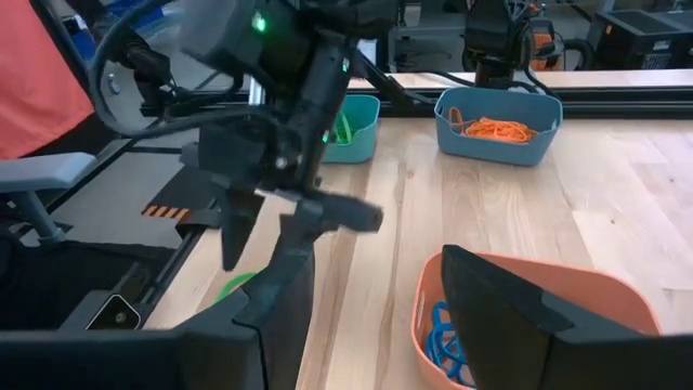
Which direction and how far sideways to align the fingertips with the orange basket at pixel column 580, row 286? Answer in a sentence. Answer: My estimate is 17 cm right.
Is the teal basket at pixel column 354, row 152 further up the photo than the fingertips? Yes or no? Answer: Yes.
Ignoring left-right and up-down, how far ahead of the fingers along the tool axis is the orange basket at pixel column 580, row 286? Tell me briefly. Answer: Around 13 cm to go.
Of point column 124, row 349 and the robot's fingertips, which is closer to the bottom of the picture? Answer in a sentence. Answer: Point column 124, row 349 is nearer the bottom of the picture than the robot's fingertips.
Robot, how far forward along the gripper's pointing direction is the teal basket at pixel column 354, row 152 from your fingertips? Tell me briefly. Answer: Roughly 37 cm.
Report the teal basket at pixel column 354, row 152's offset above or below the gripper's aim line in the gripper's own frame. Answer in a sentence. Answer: It's 6 cm down in the gripper's frame.
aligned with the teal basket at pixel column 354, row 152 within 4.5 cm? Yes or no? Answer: no
